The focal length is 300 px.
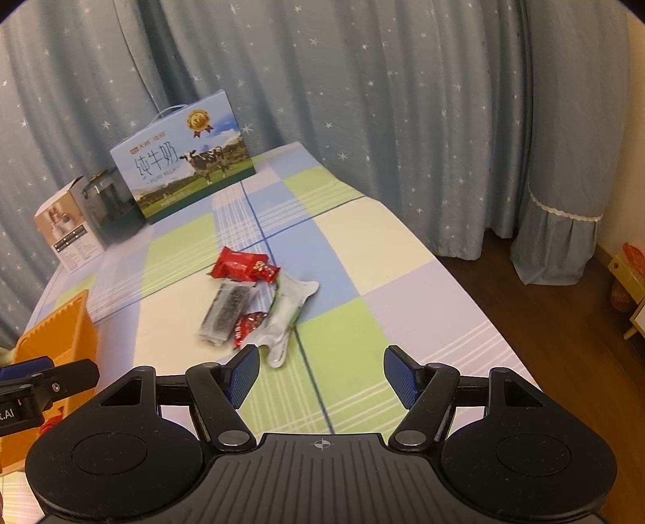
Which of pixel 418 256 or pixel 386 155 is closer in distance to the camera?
pixel 418 256

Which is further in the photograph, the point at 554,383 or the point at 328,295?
the point at 554,383

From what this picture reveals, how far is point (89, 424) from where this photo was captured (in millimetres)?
49

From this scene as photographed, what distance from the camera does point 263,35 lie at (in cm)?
58.3

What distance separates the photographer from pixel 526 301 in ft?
3.543

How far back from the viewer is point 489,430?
0.054 m

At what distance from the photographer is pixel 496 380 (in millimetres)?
75

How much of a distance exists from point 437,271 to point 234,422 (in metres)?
0.295

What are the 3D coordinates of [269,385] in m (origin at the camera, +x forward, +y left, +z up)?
(0.267, 0.049, -0.099)

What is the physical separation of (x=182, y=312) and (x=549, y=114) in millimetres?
1207

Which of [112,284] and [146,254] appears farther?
[146,254]

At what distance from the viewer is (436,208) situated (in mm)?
1182

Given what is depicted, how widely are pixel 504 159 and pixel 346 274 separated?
3.740ft

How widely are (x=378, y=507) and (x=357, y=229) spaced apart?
37.7 centimetres

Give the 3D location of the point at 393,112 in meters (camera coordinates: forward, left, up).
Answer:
(0.898, -0.244, 0.570)

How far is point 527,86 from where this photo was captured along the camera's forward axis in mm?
796

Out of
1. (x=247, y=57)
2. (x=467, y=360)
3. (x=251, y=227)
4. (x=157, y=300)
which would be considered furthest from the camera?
(x=247, y=57)

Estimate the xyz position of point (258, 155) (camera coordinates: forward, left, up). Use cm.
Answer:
(73.2, 16.6, 32.3)

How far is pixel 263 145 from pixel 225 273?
0.553 metres

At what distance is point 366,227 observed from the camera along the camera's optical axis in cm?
40.0

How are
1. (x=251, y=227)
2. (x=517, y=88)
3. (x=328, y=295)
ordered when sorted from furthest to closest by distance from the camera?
(x=517, y=88), (x=251, y=227), (x=328, y=295)

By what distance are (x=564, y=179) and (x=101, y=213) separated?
141.2 cm

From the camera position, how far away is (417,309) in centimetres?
28.7
